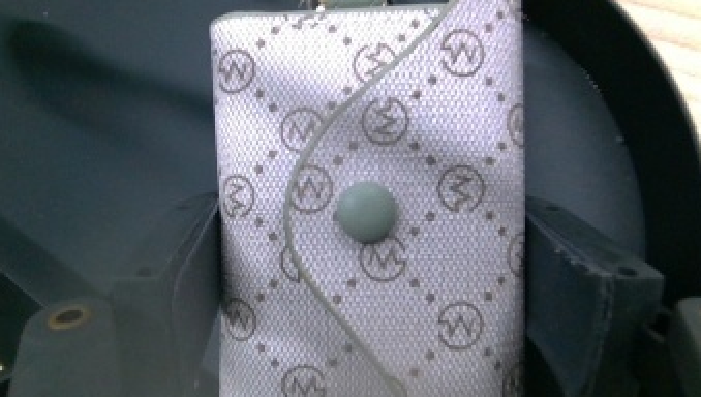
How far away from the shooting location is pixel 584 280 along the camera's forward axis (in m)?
0.070

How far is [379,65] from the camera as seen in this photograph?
79mm

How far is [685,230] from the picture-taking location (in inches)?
3.35

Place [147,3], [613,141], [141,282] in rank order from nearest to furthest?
[141,282] < [613,141] < [147,3]

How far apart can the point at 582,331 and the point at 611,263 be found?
0.45 inches

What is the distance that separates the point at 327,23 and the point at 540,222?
53 mm

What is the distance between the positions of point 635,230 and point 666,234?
1.2cm

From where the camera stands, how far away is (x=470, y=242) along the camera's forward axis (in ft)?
0.265

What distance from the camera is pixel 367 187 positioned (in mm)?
79

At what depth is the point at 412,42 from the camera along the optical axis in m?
0.079

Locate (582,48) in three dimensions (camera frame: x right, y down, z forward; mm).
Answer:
(53, -34, 105)

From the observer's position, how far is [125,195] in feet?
0.491

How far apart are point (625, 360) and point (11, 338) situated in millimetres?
161

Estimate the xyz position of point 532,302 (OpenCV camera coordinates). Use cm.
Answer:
(3.3, 1.9, 8.5)

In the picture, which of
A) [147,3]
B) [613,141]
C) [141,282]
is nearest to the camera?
[141,282]

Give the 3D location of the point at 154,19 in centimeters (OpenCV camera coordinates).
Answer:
(-6.9, -6.3, 15.3)

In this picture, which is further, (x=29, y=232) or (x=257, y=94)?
(x=29, y=232)

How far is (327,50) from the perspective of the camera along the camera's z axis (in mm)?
80

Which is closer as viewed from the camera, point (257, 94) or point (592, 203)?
point (257, 94)

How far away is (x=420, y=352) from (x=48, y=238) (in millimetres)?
147

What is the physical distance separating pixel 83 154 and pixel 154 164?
3.3 cm

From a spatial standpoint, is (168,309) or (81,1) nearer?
(168,309)

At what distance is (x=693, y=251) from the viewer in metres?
0.082
